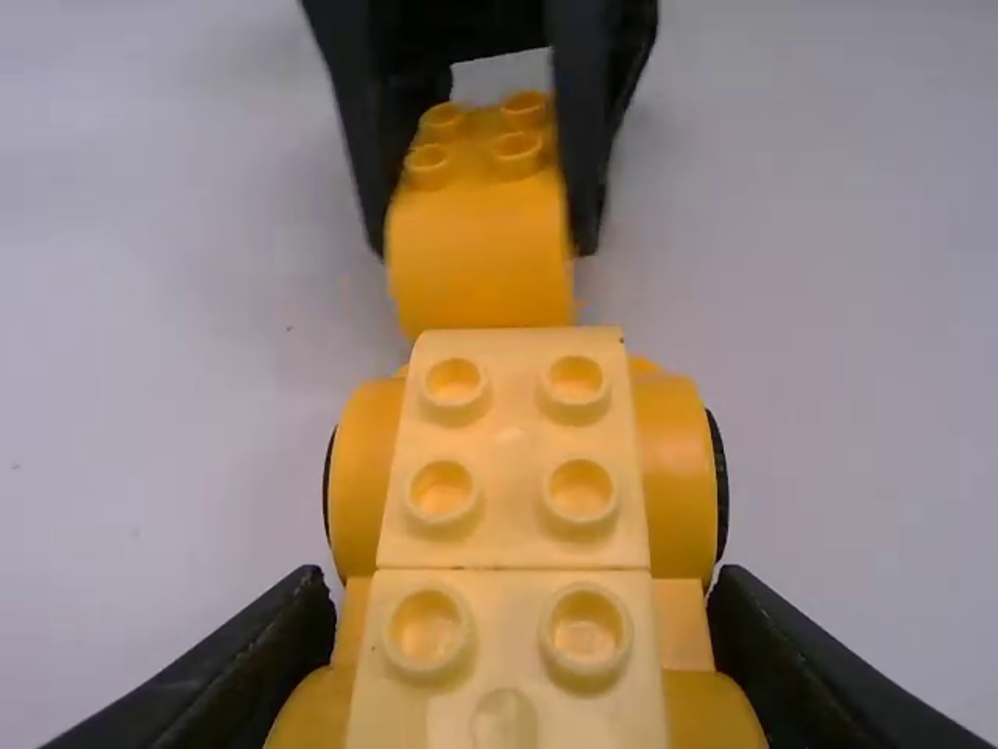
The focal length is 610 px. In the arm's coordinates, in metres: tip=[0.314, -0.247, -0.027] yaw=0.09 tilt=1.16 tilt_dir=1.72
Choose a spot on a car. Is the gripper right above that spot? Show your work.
Car: pixel (512, 470)
Going straight down, the gripper lands at: (515, 601)
Error right in the picture ≈ 0.003 m
Error up in the picture ≈ 0.007 m
Picture right, in the arm's axes = (cos(yaw), sin(yaw)) = (cos(0.09), sin(0.09)) = (0.996, 0.090)
Picture up, in the arm's axes = (-sin(yaw), cos(yaw)) = (-0.090, 0.996)
Move = error right * picture right + error up * picture up = 0.003 * (0.996, 0.090) + 0.007 * (-0.090, 0.996) = (0.002, 0.007) m
Target = tip + move = (0.314, -0.247) + (0.002, 0.007) = (0.316, -0.240) m
Distance to move = sqrt(0.002^2 + 0.007^2) = 0.007 m
Lined up (within 0.02 m)? 0.007 < 0.02, so yes
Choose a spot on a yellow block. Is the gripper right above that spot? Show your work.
Yellow block: pixel (479, 281)
Going straight down, the gripper lands at: (515, 601)
Error right in the picture ≈ -0.004 m
Error up in the picture ≈ 0.050 m
Picture right, in the arm's axes = (cos(yaw), sin(yaw)) = (cos(0.09), sin(0.09)) = (0.996, 0.090)
Picture up, in the arm's axes = (-sin(yaw), cos(yaw)) = (-0.090, 0.996)
Move = error right * picture right + error up * picture up = -0.004 * (0.996, 0.090) + 0.050 * (-0.090, 0.996) = (-0.008, 0.049) m
Target = tip + move = (0.314, -0.247) + (-0.008, 0.049) = (0.306, -0.198) m
Distance to move = sqrt((-0.008)^2 + 0.049^2) = 0.050 m
Lined up (within 0.02 m)? 0.050 >= 0.02, so no
